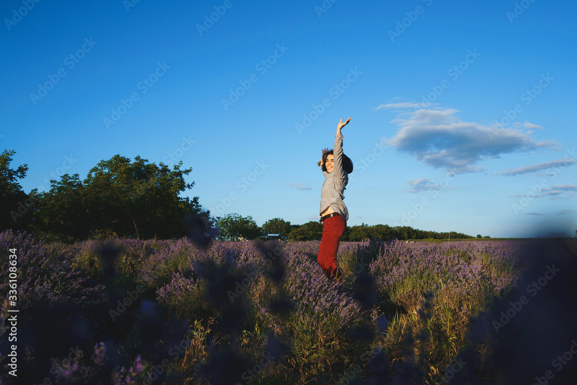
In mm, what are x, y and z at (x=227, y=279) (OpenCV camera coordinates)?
(-640, 901, 3521)

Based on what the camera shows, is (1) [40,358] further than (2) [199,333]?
No

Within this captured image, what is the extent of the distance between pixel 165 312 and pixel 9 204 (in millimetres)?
17707

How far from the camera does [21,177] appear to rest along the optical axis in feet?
61.9

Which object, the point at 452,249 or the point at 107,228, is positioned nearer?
the point at 452,249

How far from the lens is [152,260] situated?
4.69 meters

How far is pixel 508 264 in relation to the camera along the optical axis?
4.18 meters

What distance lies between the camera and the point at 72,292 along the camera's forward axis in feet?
9.67

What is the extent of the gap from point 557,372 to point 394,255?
3095mm

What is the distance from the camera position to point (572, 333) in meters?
2.04

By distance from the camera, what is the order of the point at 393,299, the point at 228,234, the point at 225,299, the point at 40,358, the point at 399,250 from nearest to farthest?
the point at 40,358
the point at 225,299
the point at 393,299
the point at 399,250
the point at 228,234

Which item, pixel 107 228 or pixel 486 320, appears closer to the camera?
pixel 486 320

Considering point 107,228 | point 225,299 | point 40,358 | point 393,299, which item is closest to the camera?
point 40,358

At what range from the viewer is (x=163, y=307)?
3439 millimetres

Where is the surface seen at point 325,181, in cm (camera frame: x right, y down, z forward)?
(50, -15, 453)

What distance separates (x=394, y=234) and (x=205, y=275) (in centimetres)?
1614

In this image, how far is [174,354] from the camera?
7.54ft

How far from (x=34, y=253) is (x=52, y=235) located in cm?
1314

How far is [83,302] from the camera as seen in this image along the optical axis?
2.95 meters

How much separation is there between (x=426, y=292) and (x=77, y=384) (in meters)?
3.18

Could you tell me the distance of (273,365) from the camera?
93.0 inches

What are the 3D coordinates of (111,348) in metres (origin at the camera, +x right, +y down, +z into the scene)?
(-1.18, 1.04, 2.24)

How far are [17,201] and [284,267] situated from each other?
1861cm
